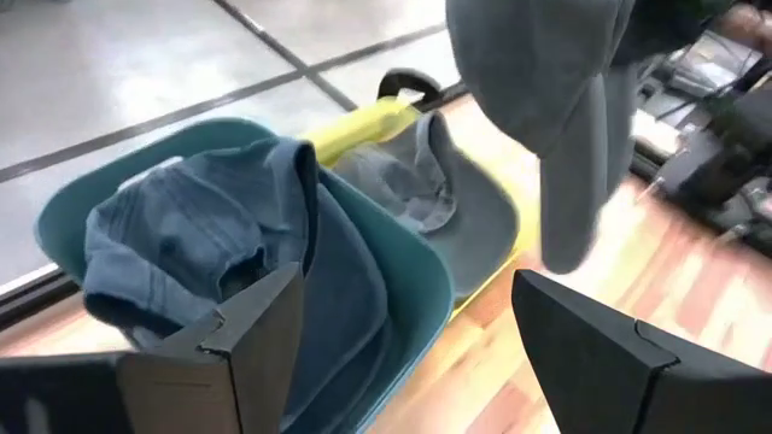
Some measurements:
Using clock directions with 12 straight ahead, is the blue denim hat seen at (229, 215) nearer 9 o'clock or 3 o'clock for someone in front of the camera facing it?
3 o'clock

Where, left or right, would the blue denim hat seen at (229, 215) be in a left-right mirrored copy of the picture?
right

